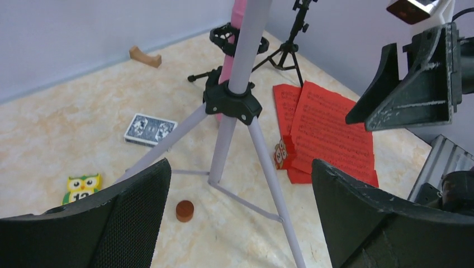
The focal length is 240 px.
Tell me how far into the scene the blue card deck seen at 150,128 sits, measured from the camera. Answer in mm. 484 millimetres
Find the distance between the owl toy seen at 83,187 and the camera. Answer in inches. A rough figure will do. 15 inches
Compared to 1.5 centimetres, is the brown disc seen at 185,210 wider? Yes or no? yes
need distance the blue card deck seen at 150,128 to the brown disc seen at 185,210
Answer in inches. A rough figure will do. 7 inches
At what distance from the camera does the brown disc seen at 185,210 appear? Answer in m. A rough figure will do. 0.39 metres
